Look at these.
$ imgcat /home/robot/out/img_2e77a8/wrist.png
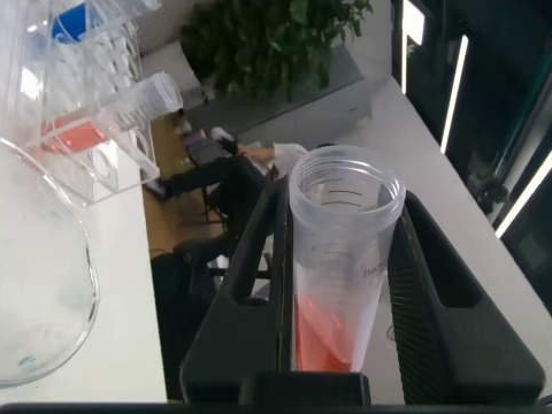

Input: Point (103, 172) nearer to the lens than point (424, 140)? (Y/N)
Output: Y
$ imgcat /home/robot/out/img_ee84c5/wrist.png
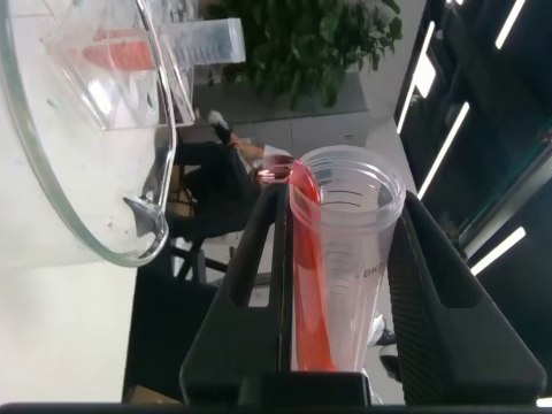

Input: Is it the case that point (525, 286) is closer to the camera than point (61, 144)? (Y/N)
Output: N
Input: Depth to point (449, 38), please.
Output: 4.61 metres
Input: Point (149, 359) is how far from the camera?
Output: 0.77 metres
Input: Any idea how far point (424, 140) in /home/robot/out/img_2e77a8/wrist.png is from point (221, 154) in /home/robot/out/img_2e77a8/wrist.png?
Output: 2.01 metres
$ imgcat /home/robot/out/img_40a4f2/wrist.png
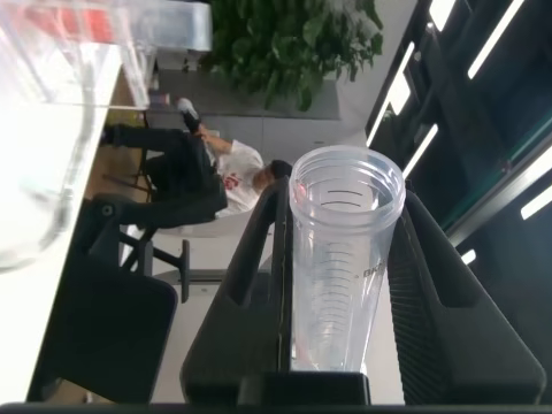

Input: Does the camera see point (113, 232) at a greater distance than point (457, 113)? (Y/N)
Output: N
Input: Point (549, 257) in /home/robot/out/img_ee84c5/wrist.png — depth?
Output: 3.69 metres
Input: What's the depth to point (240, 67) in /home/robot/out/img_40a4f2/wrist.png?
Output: 2.80 metres
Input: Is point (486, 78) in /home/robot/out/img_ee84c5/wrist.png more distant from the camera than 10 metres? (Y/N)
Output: N
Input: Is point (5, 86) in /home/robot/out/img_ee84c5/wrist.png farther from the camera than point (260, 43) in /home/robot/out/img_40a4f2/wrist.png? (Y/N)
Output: N
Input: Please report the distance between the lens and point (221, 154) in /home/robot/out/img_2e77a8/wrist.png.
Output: 3.48 metres
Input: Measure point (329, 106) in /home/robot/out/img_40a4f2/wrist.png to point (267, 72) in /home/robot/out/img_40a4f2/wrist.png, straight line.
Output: 0.84 metres
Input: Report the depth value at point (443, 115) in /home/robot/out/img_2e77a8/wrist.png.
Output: 5.11 metres
